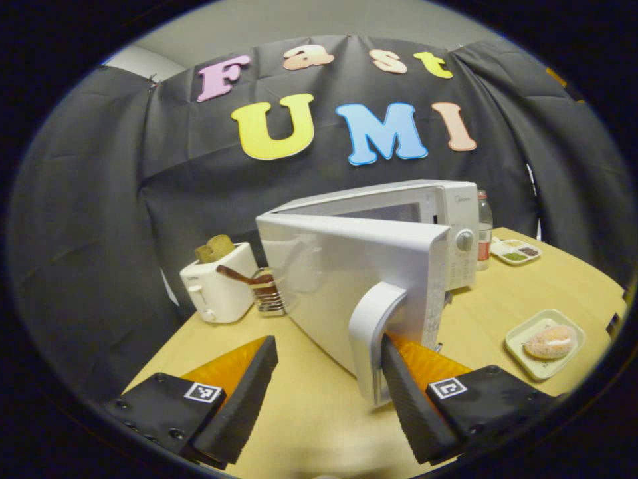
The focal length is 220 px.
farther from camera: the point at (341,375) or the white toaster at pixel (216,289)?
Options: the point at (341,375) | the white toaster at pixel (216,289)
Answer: the white toaster at pixel (216,289)
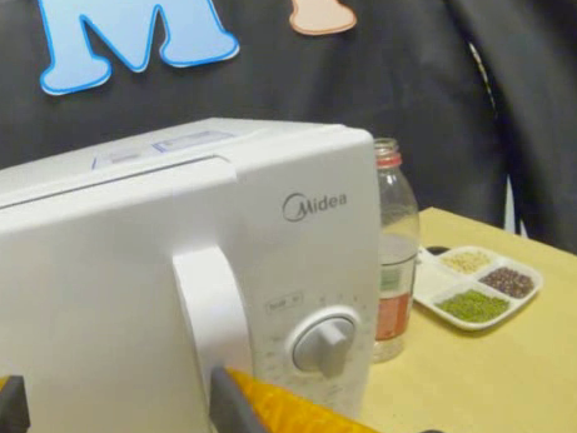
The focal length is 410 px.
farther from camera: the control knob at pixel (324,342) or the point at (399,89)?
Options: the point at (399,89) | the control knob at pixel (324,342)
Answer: the point at (399,89)
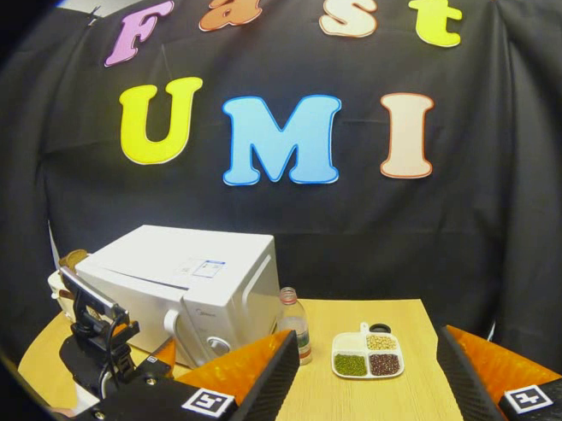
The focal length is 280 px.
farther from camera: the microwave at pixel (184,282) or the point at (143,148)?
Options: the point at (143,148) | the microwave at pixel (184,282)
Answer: the point at (143,148)
